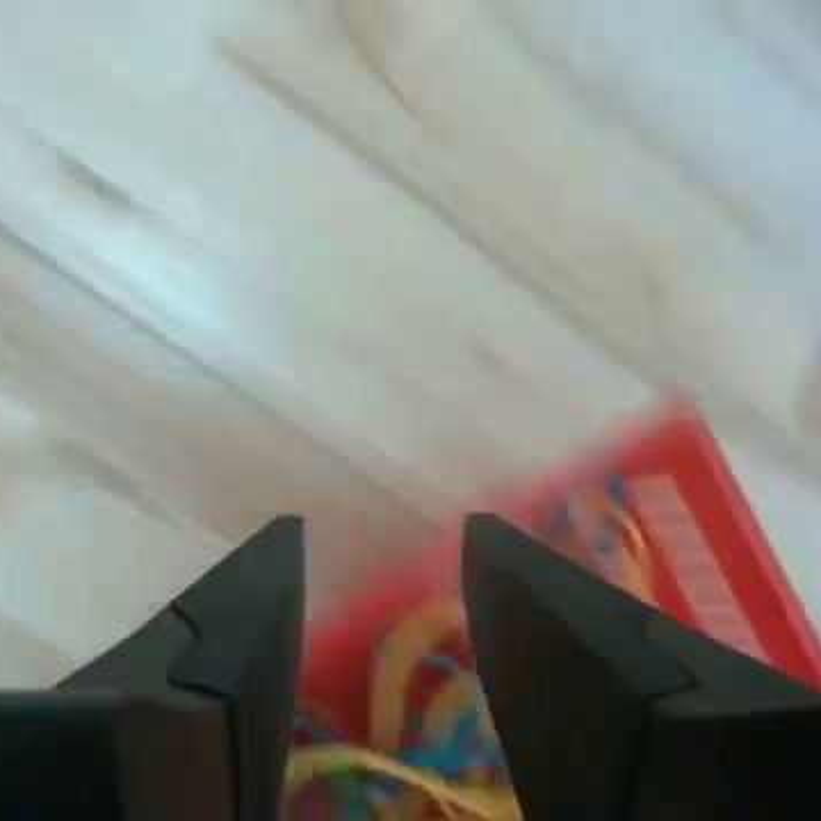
Report the horizontal and vertical correction that brings the gripper in line with the bin at [728, 543]. (Unit: centimeters)
Answer:
8.6 to the right, 3.3 down
Tell me the along-axis distance from the gripper's tips to the bin at [728, 543]. (Unit: centimeters)
Answer:
5.5
